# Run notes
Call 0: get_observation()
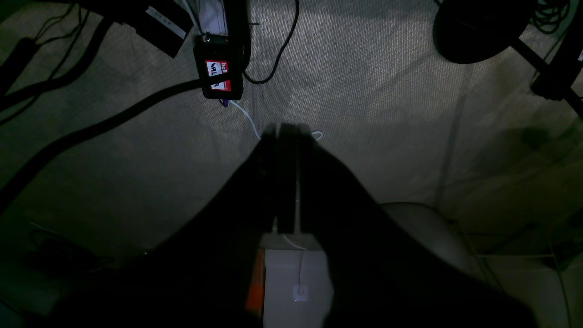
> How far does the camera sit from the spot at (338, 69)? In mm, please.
347 mm
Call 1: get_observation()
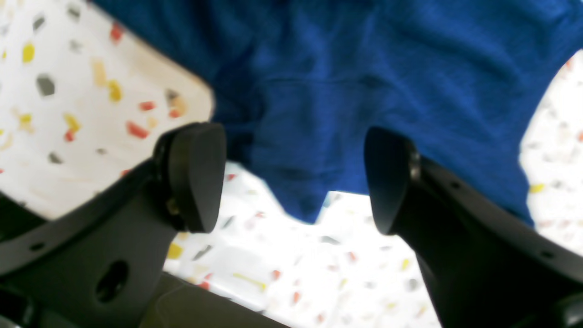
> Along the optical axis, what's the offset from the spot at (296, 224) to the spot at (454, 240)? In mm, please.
-129 mm
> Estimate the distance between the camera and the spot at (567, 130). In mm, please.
192 mm
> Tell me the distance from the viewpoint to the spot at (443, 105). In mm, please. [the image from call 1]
152 mm
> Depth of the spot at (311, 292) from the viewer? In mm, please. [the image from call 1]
205 mm
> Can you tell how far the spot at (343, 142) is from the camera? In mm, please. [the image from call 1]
162 mm
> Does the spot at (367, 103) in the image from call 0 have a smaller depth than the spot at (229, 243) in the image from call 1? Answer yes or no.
no
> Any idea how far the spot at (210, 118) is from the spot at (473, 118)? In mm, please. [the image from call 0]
426 mm
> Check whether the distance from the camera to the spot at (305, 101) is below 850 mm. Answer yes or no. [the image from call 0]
yes
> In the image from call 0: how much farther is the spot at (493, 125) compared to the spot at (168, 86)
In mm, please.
73 mm
